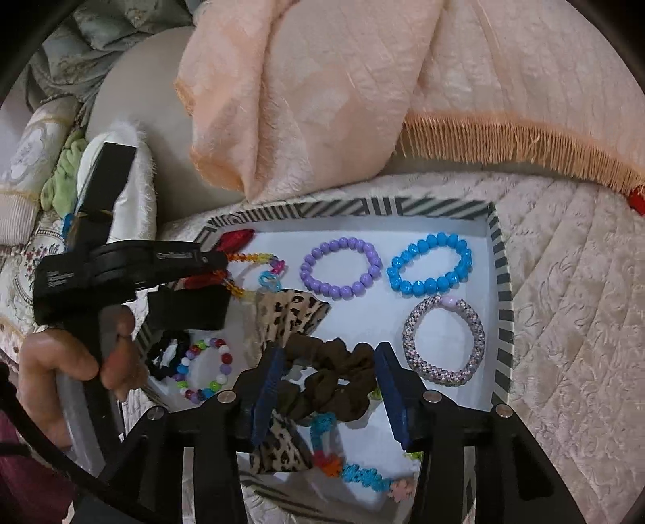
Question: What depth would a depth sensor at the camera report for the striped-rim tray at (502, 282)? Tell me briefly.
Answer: It's about 126 mm away.

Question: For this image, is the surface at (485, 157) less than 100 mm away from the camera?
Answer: no

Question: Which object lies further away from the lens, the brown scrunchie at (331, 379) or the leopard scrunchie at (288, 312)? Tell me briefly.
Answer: That's the leopard scrunchie.

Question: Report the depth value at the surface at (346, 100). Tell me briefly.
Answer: I'd estimate 206 mm.

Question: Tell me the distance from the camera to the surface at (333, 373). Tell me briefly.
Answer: It's roughly 137 mm from the lens.

